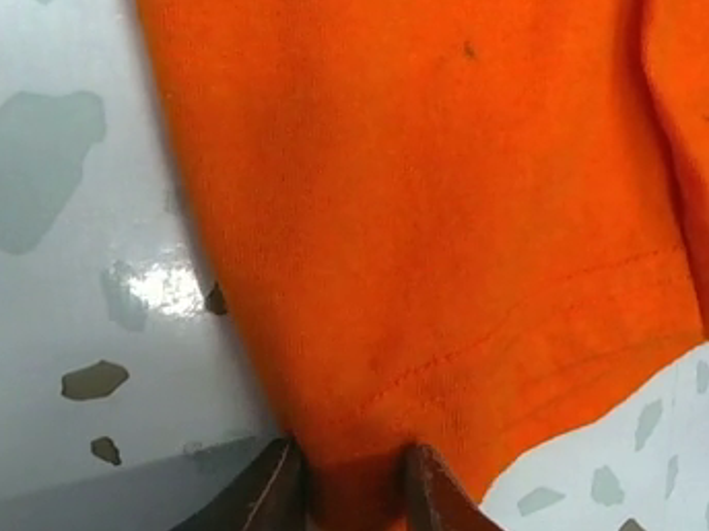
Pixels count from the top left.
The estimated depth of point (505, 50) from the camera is 15.3 centimetres.
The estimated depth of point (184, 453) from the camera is 13.9 centimetres.
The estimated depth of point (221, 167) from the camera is 13.0 centimetres.
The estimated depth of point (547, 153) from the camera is 16.0 centimetres.
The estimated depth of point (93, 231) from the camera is 12.6 centimetres.
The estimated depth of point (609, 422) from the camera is 19.7 centimetres.
